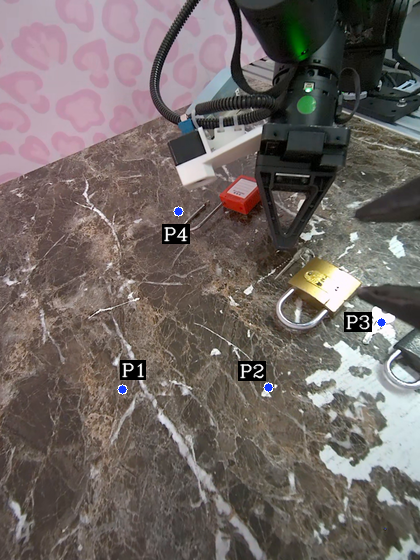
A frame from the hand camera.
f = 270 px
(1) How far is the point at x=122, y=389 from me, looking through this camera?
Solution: Roughly 24.8 cm.
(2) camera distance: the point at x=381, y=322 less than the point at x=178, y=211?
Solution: Yes
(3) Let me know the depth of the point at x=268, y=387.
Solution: 22.2 cm from the camera.
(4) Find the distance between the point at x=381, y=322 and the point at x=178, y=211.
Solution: Estimated: 25.8 cm.
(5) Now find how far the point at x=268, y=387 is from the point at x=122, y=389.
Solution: Looks like 12.0 cm.
